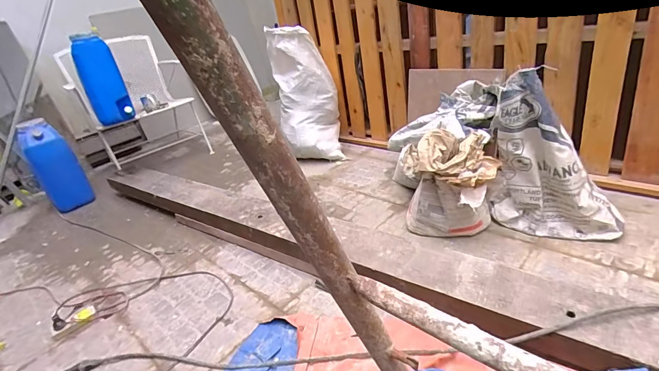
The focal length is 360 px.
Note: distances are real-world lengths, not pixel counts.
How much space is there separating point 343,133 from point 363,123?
0.481ft

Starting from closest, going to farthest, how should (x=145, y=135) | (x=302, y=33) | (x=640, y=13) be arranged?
(x=640, y=13), (x=302, y=33), (x=145, y=135)

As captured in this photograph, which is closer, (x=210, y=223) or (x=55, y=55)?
(x=210, y=223)

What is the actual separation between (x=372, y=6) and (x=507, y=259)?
3.682ft

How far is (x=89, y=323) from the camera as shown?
1.071m

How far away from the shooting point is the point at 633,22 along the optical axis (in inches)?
38.72

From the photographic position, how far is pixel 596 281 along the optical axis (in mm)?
881

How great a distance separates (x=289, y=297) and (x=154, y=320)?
39.9 cm

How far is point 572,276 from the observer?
2.976ft

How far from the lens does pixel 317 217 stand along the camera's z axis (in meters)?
0.364

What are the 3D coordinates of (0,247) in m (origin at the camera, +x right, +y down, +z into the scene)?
(-1.404, 0.263, 1.551)

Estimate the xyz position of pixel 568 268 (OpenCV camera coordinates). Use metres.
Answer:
(0.616, 0.213, 0.934)

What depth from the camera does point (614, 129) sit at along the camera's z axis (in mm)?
1131

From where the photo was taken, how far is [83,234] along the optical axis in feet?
5.087

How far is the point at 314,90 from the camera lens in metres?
1.623

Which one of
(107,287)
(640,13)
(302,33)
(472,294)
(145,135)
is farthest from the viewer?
(145,135)

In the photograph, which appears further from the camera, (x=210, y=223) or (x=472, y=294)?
(x=210, y=223)

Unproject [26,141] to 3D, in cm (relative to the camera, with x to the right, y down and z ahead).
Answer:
(-130.1, -18.8, 155.7)

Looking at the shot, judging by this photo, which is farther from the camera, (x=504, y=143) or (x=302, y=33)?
(x=302, y=33)

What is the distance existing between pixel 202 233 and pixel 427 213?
0.848 metres

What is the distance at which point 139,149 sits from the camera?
220.7cm

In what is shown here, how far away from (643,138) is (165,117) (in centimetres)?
239.7

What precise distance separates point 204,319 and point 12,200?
5.102 ft
